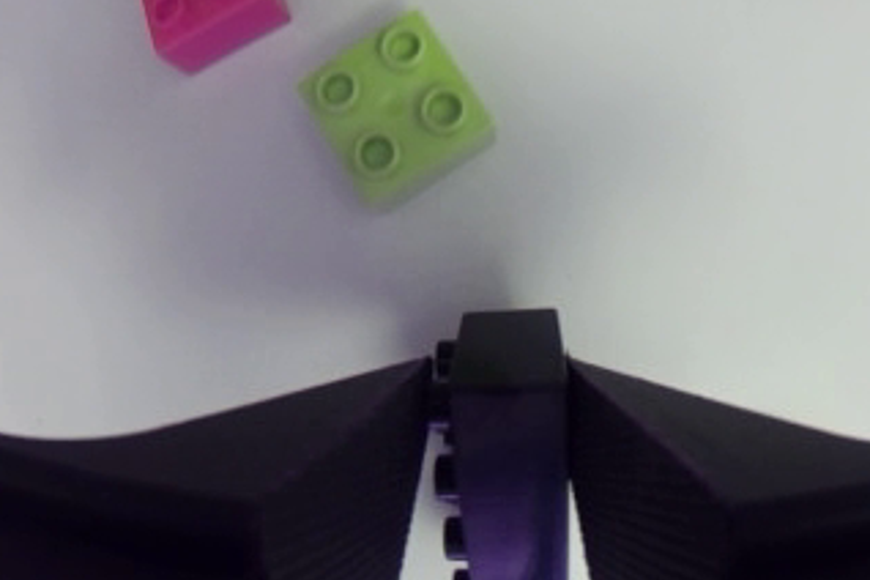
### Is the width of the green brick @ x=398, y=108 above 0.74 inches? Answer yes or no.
yes

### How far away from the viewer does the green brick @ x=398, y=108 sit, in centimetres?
12.7

